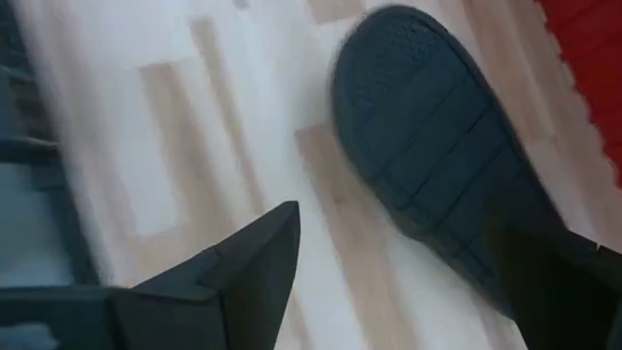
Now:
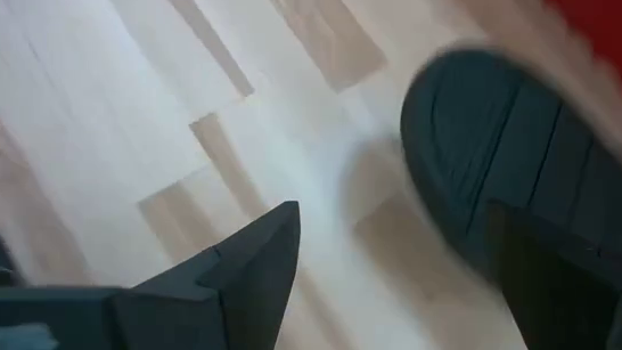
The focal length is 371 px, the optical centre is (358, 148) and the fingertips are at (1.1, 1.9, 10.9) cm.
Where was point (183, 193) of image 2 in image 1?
[172, 70]
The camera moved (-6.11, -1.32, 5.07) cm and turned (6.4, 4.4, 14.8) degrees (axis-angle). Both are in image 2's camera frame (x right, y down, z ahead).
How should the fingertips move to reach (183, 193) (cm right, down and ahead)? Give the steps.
In image 1: (172, 70)
Lens distortion: small
With the camera's turn undone = (172, 70) rotated by (-6.4, -4.4, -14.8) degrees = (128, 165)
Shift in x = 128 - 183 = -55 px
Pixels from centre = 128 - 358 = -230 px
Depth = (focal length · move right - pixels from centre · move ahead) / shift = (371 · (-6.11) - (-230) · 5.07) / (-55) = (-2266.81 - (-1166.1)) / (-55) = -1100.71 / (-55) = 20.0 cm
Right of the camera = (x - centre x) · depth / focal length = (183 - 358) · 20.0 / 371 = -9.4 cm
Down from the camera = (y - centre y) · depth / focal length = (193 - 148) · 20.0 / 371 = 2.4 cm
From the fingertips = (right, down, depth) - fingertips = (-9.4, 2.4, 20.0) - (1.1, 1.9, 10.9) = (-10.5, 0.5, 9.1) cm
Between the fingers? no
